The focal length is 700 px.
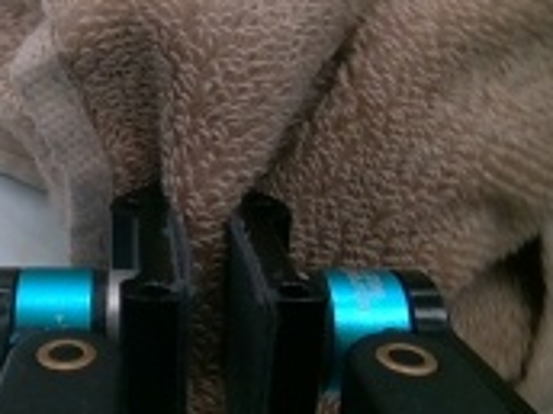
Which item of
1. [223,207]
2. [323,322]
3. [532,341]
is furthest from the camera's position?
[532,341]

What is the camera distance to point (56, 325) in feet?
0.265

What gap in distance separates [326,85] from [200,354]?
48 millimetres

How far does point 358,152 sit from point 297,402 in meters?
0.046

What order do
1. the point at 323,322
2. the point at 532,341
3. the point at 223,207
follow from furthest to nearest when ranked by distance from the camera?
1. the point at 532,341
2. the point at 223,207
3. the point at 323,322

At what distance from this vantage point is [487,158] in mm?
111

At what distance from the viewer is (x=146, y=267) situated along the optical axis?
0.086 meters

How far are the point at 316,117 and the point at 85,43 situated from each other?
0.039 metres

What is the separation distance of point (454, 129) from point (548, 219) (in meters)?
0.030

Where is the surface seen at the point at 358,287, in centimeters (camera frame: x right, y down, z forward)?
(0.9, 1.0, 8.8)

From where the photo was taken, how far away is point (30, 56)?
0.111m

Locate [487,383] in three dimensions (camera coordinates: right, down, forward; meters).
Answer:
(0.021, 0.018, 0.076)

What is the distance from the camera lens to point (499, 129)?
0.112 meters

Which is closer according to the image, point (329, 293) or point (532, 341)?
point (329, 293)

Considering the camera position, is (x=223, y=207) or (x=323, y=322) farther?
(x=223, y=207)

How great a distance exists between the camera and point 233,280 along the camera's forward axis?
9.7cm

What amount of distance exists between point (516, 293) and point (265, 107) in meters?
0.073

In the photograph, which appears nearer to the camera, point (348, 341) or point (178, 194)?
point (348, 341)

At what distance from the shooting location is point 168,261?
8.9 centimetres

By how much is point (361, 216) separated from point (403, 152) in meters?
0.013

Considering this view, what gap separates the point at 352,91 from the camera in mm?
114

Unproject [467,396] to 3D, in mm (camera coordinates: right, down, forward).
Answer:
(17, 18, 71)

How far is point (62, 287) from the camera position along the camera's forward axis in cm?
8.3
